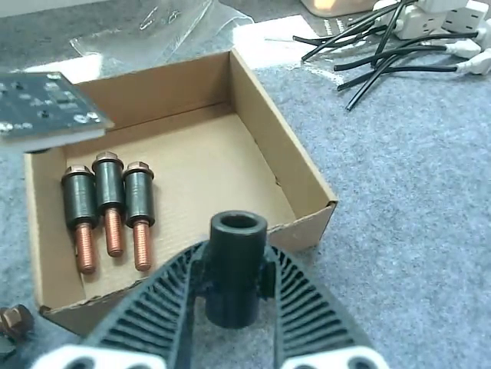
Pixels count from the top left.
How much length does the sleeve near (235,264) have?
The estimate for the length of the sleeve near (235,264) is 1.6 inches.
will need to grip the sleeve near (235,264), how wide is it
The sleeve near (235,264) is approximately 0.8 inches in width.
